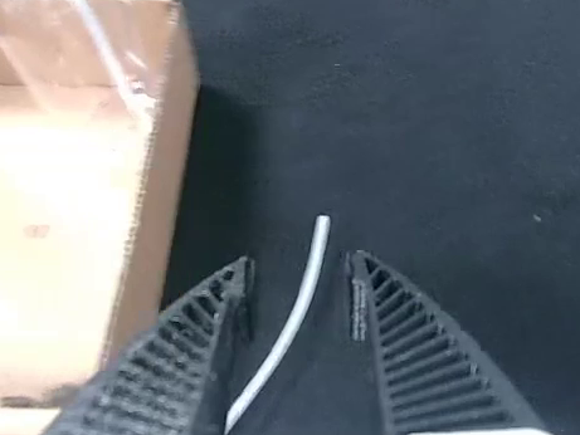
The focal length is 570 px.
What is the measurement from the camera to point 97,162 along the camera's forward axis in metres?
0.237

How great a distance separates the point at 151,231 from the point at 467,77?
0.148 m

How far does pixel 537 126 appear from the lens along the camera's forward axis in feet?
0.758

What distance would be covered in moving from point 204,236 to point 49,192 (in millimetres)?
66

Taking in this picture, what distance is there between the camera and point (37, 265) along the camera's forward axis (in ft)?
0.721

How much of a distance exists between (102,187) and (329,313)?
0.104 meters

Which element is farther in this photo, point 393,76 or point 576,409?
point 393,76

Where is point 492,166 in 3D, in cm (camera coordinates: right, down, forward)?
(8.1, -2.0, 22.5)

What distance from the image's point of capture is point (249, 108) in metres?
0.245

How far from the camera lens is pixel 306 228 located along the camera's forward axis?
0.220m

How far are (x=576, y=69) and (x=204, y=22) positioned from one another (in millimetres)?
168

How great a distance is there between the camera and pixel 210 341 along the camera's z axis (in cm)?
10.5

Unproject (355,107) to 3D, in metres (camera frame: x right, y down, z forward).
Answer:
(0.028, -0.047, 0.241)

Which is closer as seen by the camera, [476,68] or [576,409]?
[576,409]

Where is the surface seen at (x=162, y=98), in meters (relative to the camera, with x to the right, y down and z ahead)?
(-0.044, -0.041, 0.198)

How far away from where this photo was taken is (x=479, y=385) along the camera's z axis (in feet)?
0.305

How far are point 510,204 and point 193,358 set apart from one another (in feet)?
0.518

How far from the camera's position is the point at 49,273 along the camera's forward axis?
0.218 metres

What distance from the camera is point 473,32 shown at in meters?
0.253

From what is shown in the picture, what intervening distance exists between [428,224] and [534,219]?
0.040m
